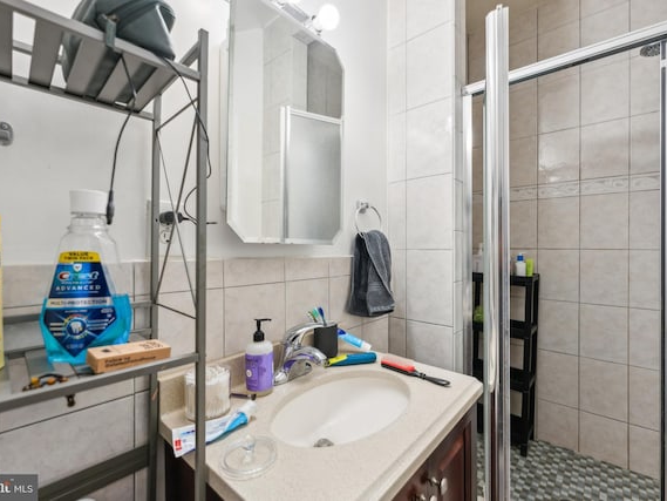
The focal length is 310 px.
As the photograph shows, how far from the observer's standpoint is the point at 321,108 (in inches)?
44.8

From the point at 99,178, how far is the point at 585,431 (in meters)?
2.31

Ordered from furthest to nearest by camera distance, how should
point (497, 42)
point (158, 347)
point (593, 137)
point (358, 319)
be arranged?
1. point (593, 137)
2. point (358, 319)
3. point (497, 42)
4. point (158, 347)

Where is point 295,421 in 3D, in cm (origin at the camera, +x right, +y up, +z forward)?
(-10, -46, 85)

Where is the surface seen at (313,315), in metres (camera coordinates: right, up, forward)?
(-0.07, -0.21, 1.04)

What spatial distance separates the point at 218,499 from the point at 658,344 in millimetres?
1913

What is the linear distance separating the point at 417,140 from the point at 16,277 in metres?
1.32

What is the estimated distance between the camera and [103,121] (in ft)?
2.16

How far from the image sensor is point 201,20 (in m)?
0.81

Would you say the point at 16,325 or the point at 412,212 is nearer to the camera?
the point at 16,325

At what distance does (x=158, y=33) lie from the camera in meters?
0.46

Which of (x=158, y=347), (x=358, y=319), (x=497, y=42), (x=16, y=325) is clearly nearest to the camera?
(x=158, y=347)

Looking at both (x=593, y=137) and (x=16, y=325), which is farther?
(x=593, y=137)

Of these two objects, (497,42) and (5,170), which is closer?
(5,170)

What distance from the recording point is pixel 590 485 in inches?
57.6

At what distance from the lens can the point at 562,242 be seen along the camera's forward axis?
1696mm

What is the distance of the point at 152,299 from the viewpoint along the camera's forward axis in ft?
2.29

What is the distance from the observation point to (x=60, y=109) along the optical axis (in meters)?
0.61

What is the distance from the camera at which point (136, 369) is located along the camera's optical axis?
1.33ft

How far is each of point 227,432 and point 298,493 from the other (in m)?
0.22

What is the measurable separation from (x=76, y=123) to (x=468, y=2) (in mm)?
2018

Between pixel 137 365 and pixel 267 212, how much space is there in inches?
23.6

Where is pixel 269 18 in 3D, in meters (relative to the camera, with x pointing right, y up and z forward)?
(-0.19, 0.70, 0.95)
